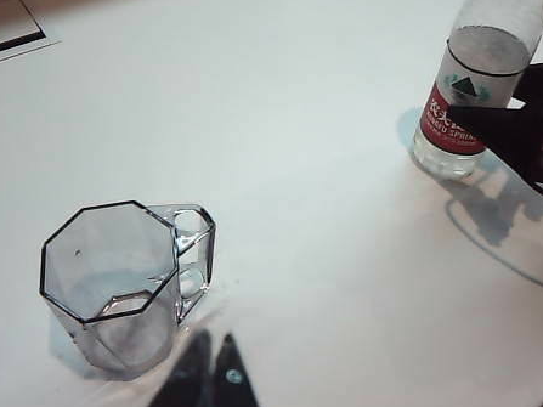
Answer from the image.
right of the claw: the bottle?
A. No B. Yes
B.
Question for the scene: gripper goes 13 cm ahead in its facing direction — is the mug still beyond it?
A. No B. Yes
B.
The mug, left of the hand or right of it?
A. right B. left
B.
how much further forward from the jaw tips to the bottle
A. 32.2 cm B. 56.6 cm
A.
